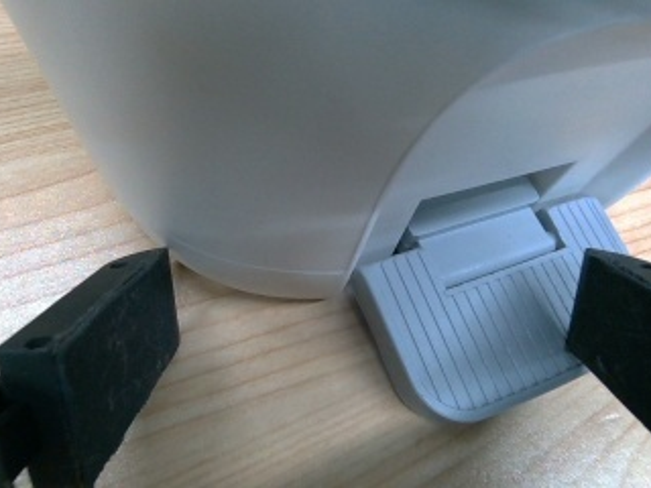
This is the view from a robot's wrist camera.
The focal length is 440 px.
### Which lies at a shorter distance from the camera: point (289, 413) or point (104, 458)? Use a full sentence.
The nearer to the camera, of point (289, 413) and point (104, 458), is point (104, 458).

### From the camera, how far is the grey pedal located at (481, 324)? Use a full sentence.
Along the camera's viewing axis, the grey pedal located at (481, 324) is 9.7 cm out.

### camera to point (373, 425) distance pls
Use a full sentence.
As far as I can tell, point (373, 425) is 9.6 cm from the camera.

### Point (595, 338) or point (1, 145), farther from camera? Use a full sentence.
Between point (595, 338) and point (1, 145), the one lying at greater depth is point (1, 145).

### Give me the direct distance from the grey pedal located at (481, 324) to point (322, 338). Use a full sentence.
Measured point to point, the grey pedal located at (481, 324) and point (322, 338) are 3.6 cm apart.

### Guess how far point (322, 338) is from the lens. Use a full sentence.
As far as I can tell, point (322, 338) is 10.4 cm from the camera.

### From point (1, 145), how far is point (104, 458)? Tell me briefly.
From point (1, 145) to point (104, 458) it is 9.6 cm.

